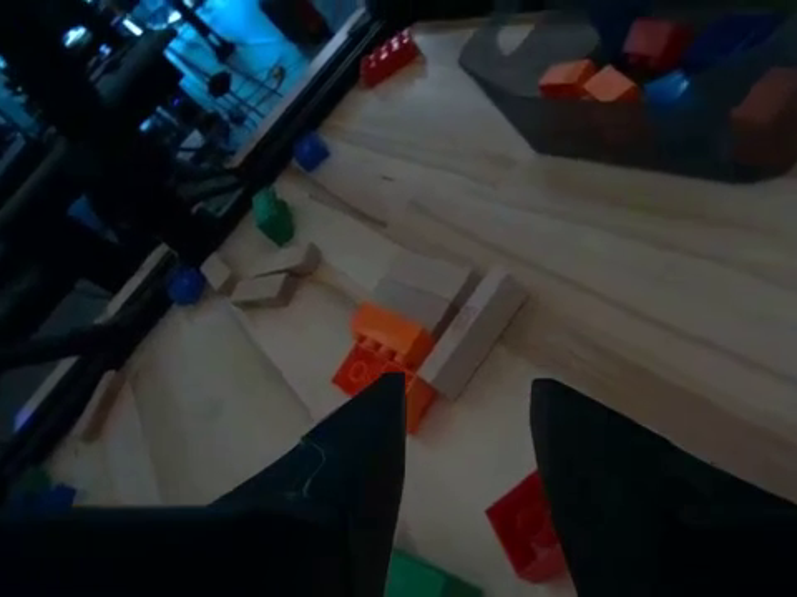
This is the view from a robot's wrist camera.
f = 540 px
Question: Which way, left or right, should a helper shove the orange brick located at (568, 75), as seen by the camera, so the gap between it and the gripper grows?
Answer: Right.

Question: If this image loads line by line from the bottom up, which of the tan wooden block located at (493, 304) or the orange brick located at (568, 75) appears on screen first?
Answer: The tan wooden block.

